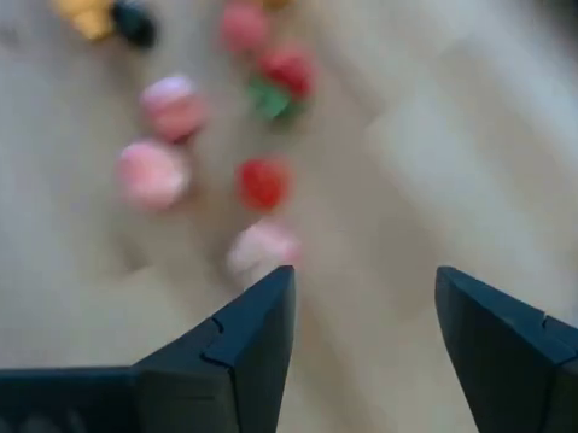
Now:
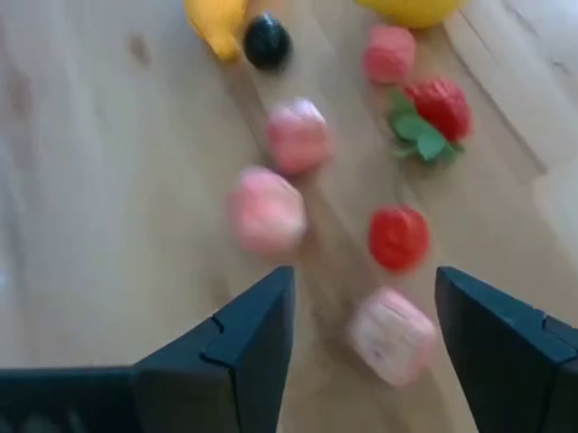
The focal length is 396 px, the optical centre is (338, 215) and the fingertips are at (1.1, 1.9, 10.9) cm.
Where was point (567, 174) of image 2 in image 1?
[397, 117]
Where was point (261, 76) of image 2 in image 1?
[133, 54]
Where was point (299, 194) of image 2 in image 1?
[182, 157]
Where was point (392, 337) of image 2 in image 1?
[266, 257]
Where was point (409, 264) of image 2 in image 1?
[276, 203]
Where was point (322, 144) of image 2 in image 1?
[197, 112]
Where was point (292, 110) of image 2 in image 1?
[165, 86]
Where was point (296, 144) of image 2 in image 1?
[170, 115]
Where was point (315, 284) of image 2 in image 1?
[202, 227]
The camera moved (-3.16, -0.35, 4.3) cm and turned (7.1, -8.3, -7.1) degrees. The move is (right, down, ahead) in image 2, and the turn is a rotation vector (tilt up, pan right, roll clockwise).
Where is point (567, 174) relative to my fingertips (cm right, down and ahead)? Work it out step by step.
In image 1: (397, 117)
Lens distortion: small
Corrected for the turn = (397, 117) rotated by (-7.1, 8.3, 7.1) degrees = (464, 177)
Shift in x = 464 - 567 = -103 px
Pixels from centre = 464 - 338 = 126 px
Depth = (focal length * move right - pixels from centre * move ahead) / shift = (396 * (-3.16) - 126 * 4.3) / (-103) = (-1251.36 - 541.8) / (-103) = -1793.16 / (-103) = 17.4 cm
Right of the camera = (x - centre x) * depth / focal length = (567 - 338) * 17.4 / 396 = 10.1 cm
Down from the camera = (y - centre y) * depth / focal length = (174 - 215) * 17.4 / 396 = -1.8 cm
Offset = (right, down, depth) - fingertips = (10.1, -1.8, 17.4) - (1.1, 1.9, 10.9) = (9.0, -3.7, 6.5) cm
Between the fingers? no
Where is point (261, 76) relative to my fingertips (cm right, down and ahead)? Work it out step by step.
In image 1: (133, 54)
Lens distortion: small
Corrected for the turn = (133, 54) rotated by (-7.1, 8.3, 7.1) degrees = (224, 98)
Shift in x = 224 - 261 = -37 px
Pixels from centre = 224 - 338 = -114 px
Depth = (focal length * move right - pixels from centre * move ahead) / shift = (396 * (-3.16) - (-114) * 4.3) / (-37) = (-1251.36 - (-490.2)) / (-37) = -761.16 / (-37) = 20.6 cm
Right of the camera = (x - centre x) * depth / focal length = (261 - 338) * 20.6 / 396 = -4.0 cm
Down from the camera = (y - centre y) * depth / focal length = (76 - 215) * 20.6 / 396 = -7.2 cm
Offset = (right, down, depth) - fingertips = (-4.0, -7.2, 20.6) - (1.1, 1.9, 10.9) = (-5.1, -9.1, 9.7) cm
Between the fingers? no
